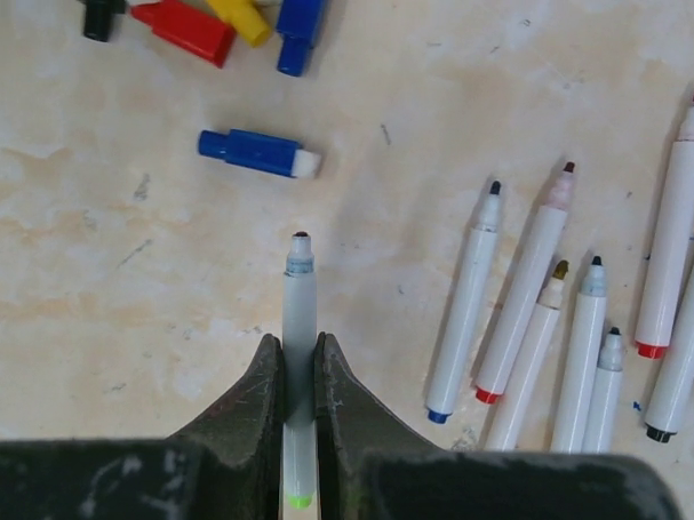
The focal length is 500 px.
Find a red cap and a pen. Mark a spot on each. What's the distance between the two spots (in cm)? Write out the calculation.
Red cap: pixel (191, 29), depth ≈ 16.0 cm
Pen: pixel (480, 246), depth ≈ 16.7 cm
Offset in the image plane ≈ 11.9 cm
Depth offset = 16.7 - 16.0 = 0.7 cm
Total distance = √(offset in the image plane² + depth offset²) = √(11.9² + 0.7²) = 11.9 cm
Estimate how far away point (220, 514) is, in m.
0.042
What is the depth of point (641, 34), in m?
0.155
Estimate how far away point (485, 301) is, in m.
0.176
